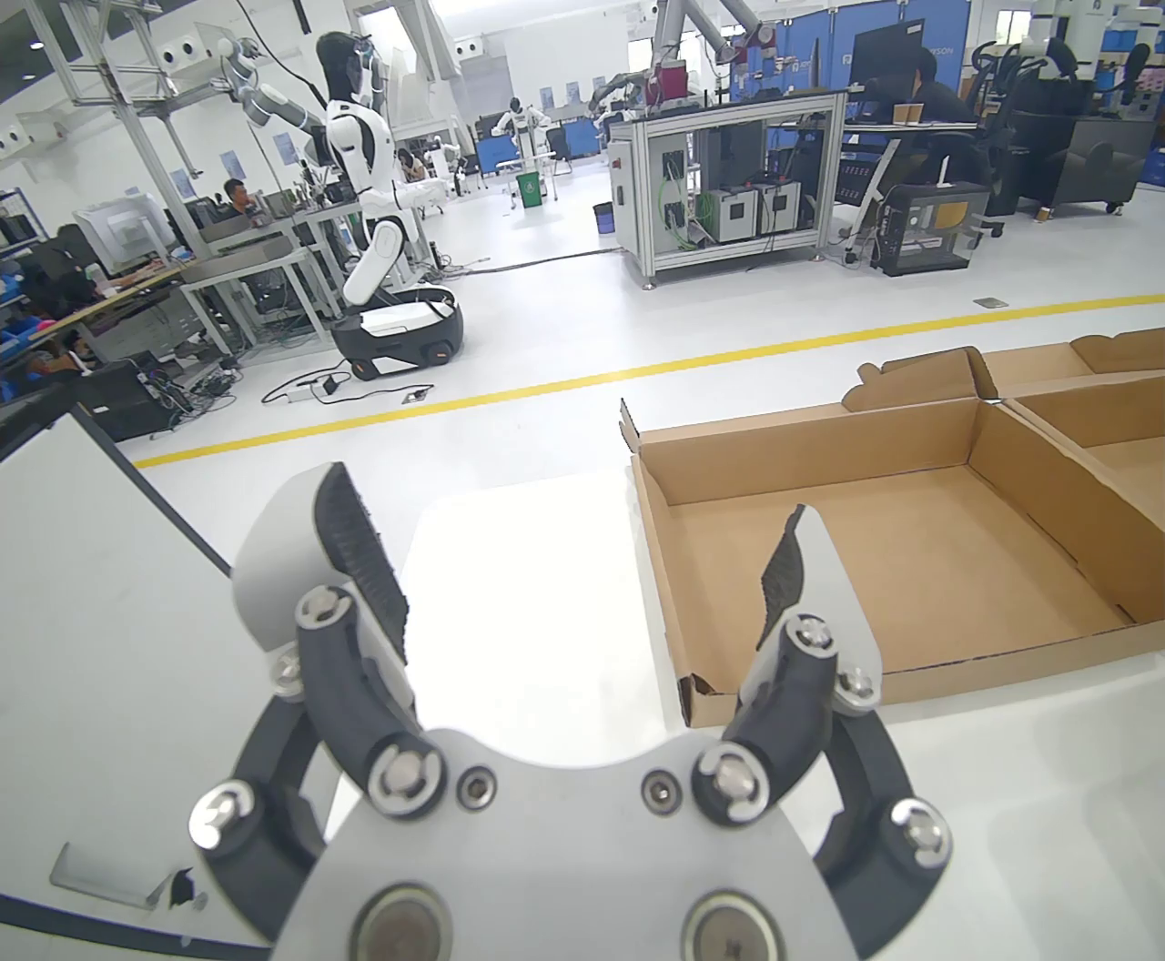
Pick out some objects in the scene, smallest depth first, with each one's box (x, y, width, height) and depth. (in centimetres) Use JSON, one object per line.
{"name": "open cardboard box", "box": [623, 398, 542, 328], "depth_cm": 32.5}
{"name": "black computer monitor", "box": [849, 19, 76, 80], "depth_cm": 206.6}
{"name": "white humanoid robot", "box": [220, 32, 242, 347], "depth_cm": 230.4}
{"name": "blue partition panel", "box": [781, 10, 49, 80], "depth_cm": 238.0}
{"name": "black computer tower", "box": [71, 360, 105, 81], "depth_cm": 245.4}
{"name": "white metal workbench", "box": [209, 201, 151, 89], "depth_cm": 289.2}
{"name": "white metal workbench", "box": [180, 247, 161, 107], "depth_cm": 290.5}
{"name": "blue trash bin", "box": [593, 202, 22, 33], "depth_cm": 406.7}
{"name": "green trash bin", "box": [516, 172, 26, 36], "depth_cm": 552.1}
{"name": "white humanoid robot", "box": [492, 96, 59, 64], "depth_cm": 556.2}
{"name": "blue partition panel", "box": [562, 117, 38, 42], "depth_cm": 564.0}
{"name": "blue partition panel", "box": [477, 137, 42, 37], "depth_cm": 597.6}

